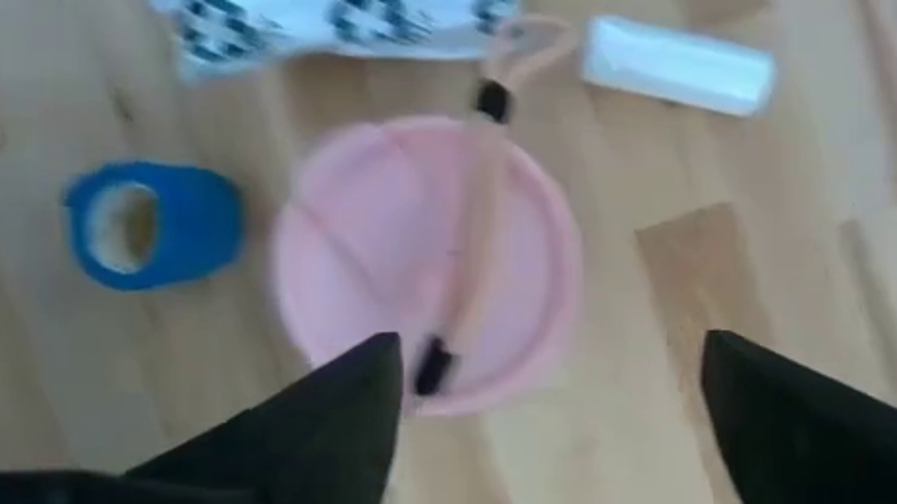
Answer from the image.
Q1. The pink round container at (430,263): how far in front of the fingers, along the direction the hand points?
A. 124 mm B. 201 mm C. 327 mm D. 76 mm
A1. D

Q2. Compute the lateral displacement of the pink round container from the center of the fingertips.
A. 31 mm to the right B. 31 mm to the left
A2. B

